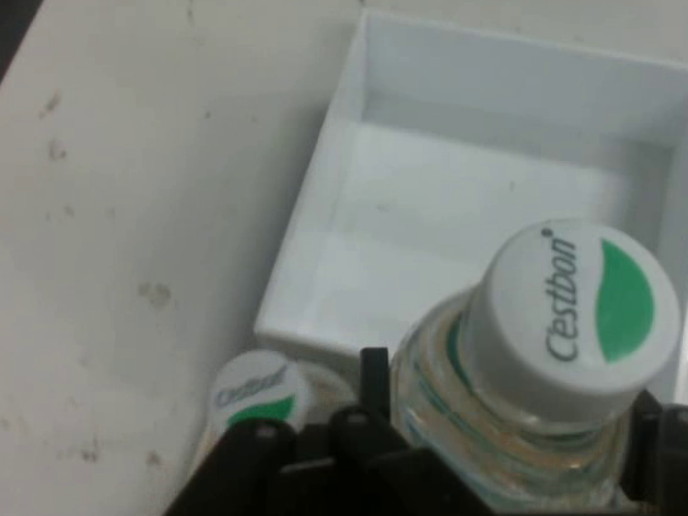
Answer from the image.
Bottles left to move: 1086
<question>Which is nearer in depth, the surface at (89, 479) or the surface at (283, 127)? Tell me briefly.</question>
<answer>The surface at (89, 479), it seems.</answer>
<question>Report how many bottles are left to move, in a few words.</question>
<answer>1086 bottles</answer>
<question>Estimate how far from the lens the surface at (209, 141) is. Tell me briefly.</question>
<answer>49.5 cm, roughly.</answer>
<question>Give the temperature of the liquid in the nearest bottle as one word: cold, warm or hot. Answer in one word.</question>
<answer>Unknown</answer>
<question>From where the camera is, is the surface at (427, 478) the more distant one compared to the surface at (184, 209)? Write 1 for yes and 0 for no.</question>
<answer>0</answer>
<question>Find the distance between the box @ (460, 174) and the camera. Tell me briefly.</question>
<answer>47.2 cm.</answer>
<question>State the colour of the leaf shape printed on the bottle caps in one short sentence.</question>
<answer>The leaf shape is green.</answer>
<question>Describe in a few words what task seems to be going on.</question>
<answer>Gripping and moving a bottle</answer>
